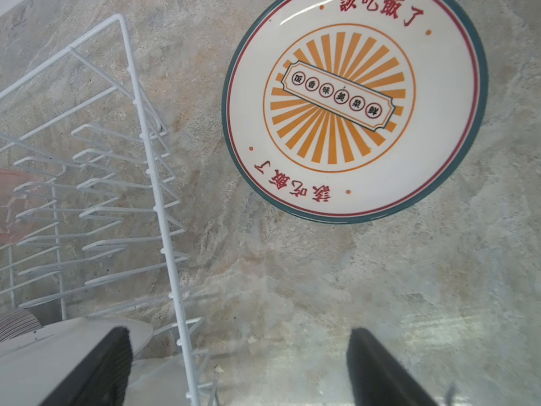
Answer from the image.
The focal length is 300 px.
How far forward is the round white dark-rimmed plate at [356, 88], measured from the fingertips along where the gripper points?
19.5 centimeters.
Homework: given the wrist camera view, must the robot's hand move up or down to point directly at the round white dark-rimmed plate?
Up.
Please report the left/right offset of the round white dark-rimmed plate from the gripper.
10.2 centimeters right.
